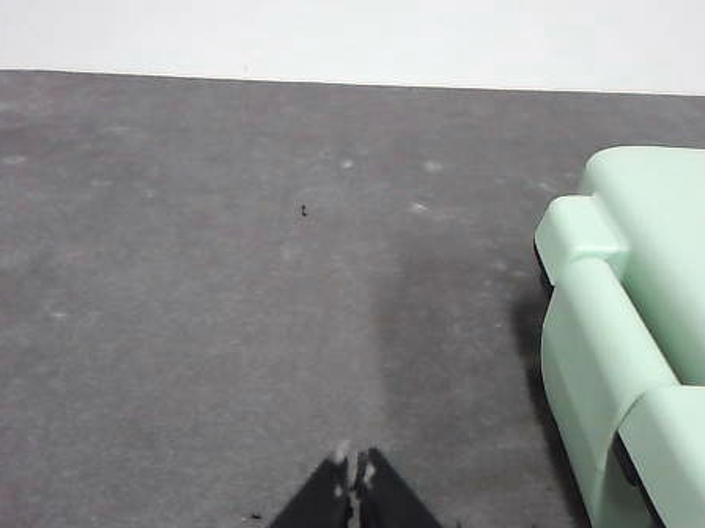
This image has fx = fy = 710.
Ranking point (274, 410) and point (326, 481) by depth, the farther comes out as point (274, 410).
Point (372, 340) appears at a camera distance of 34cm.
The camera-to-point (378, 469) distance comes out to 11cm.
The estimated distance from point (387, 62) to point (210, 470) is 51cm.
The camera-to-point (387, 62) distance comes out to 69cm.
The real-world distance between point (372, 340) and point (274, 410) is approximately 7cm.
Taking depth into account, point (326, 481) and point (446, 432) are 19cm apart.
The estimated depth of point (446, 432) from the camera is 29cm.
